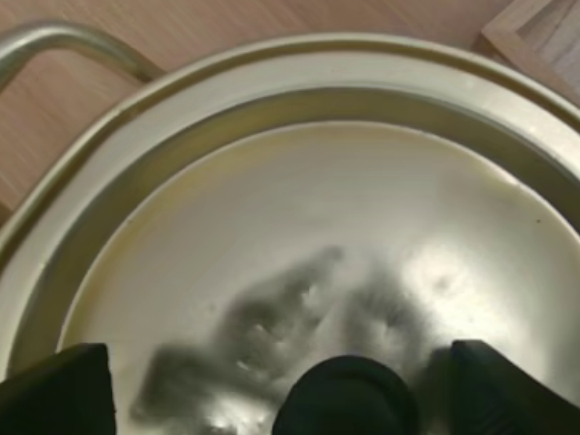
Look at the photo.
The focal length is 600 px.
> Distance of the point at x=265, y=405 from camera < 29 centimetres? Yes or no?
Yes.
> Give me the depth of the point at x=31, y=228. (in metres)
The depth is 0.14 metres.
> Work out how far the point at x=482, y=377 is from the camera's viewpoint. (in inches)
Estimated at 4 inches.
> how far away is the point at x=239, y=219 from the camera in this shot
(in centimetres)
Its depth is about 14 centimetres.
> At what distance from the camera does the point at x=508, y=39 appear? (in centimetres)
18 centimetres.
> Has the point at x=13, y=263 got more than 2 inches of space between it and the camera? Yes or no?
Yes.
